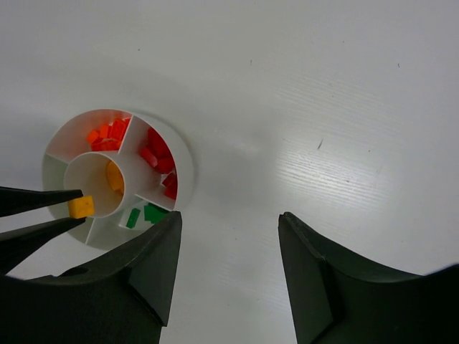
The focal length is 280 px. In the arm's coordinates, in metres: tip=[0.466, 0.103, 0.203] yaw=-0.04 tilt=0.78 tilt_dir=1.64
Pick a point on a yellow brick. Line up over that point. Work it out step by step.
Yellow brick: pixel (80, 208)
Going straight down, the gripper lands at: (249, 178)
Error right in the picture ≈ -0.130 m
Error up in the picture ≈ -0.011 m
Picture right, in the arm's axes = (cos(yaw), sin(yaw)) = (cos(-0.04), sin(-0.04)) = (0.999, -0.040)
Picture up, in the arm's axes = (-sin(yaw), cos(yaw)) = (0.040, 0.999)
Move = error right * picture right + error up * picture up = -0.130 * (0.999, -0.040) + (-0.011) * (0.040, 0.999) = (-0.130, -0.006) m
Goal = tip + move = (0.466, 0.103) + (-0.130, -0.006) = (0.336, 0.097) m
Distance to move = sqrt((-0.130)^2 + (-0.006)^2) = 0.130 m
Already lined up (within 0.02 m)? 0.130 >= 0.02, so no
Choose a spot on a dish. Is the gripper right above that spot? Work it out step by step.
Dish: pixel (184, 188)
Going straight down, the gripper lands at: (249, 178)
Error right in the picture ≈ -0.066 m
Error up in the picture ≈ -0.004 m
Picture right, in the arm's axes = (cos(yaw), sin(yaw)) = (cos(-0.04), sin(-0.04)) = (0.999, -0.040)
Picture up, in the arm's axes = (-sin(yaw), cos(yaw)) = (0.040, 0.999)
Move = error right * picture right + error up * picture up = -0.066 * (0.999, -0.040) + (-0.004) * (0.040, 0.999) = (-0.066, -0.001) m
Goal = tip + move = (0.466, 0.103) + (-0.066, -0.001) = (0.400, 0.102) m
Distance to move = sqrt((-0.066)^2 + (-0.001)^2) = 0.066 m
Lined up (within 0.02 m)? 0.066 >= 0.02, so no
